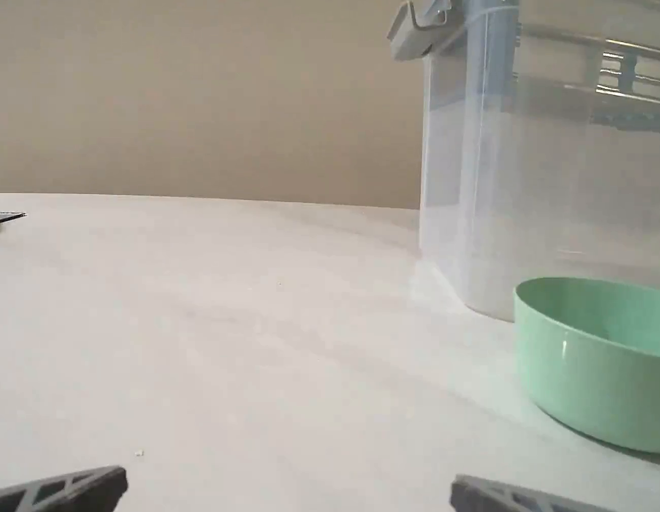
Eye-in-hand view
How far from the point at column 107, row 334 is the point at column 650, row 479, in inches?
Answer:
10.6 inches
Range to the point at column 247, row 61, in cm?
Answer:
112.6 centimeters
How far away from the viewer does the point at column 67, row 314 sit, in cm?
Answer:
29.5 centimeters
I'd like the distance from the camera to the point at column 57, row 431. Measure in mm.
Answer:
170 millimeters
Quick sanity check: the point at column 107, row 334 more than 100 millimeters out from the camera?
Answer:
Yes
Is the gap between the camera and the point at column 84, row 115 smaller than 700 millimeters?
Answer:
No
